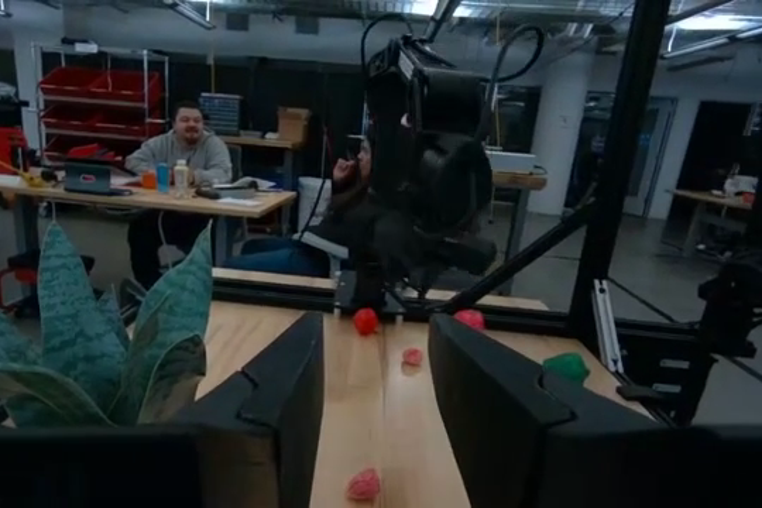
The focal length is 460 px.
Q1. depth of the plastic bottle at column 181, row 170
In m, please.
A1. 2.458 meters

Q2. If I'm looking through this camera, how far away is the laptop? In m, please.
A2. 2.282 meters

